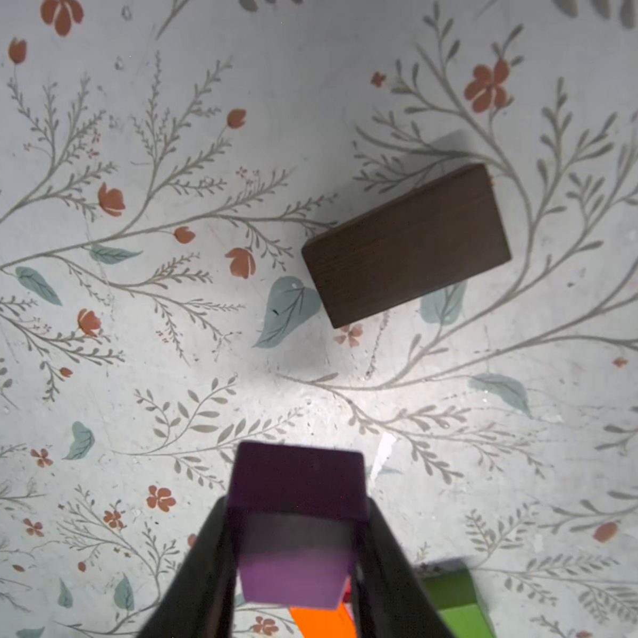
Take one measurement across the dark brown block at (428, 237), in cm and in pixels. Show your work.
Physical size ≈ 5.9 cm
Edges: (315, 285), (497, 209)
Size in the image = √((497 − 315)² + (285 − 209)²) = 197 px
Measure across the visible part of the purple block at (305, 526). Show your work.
Physical size ≈ 2.6 cm
Edges: (230, 520), (355, 531)
Size in the image = √((355 − 230)² + (531 − 520)²) = 125 px
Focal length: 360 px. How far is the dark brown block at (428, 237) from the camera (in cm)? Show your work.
Distance = focal length × physical size / size in the image = 360 × 5.9 / 197 = 10.8 cm
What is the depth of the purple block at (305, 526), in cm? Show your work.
Distance = focal length × physical size / size in the image = 360 × 2.6 / 125 = 7.5 cm
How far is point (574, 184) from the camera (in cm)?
11.2
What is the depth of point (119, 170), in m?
0.135
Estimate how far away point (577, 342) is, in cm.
12.8
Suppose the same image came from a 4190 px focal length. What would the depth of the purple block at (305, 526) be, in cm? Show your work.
Distance = focal length × physical size / size in the image = 4190 × 2.6 / 125 = 87.2 cm
